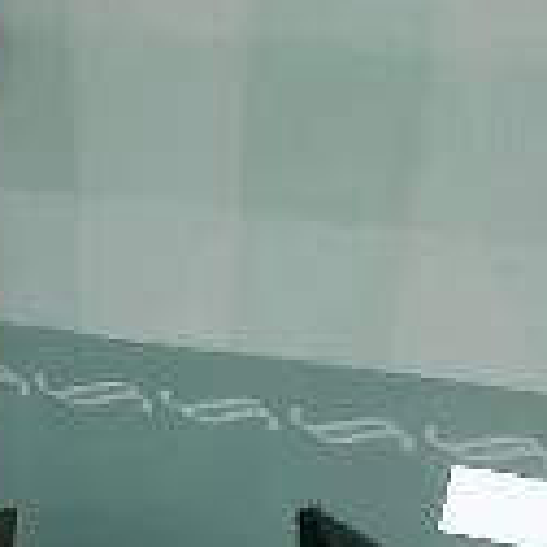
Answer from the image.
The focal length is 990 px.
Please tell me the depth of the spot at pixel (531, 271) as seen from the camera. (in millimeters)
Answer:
245 millimeters
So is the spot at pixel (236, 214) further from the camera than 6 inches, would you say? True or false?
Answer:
True
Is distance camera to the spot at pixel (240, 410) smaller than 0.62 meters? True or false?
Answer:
True
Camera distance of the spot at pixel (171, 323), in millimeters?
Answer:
263 millimeters
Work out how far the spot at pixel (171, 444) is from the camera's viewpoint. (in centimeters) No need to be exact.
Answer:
28 centimeters
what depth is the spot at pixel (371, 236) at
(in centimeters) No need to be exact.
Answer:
25 centimeters
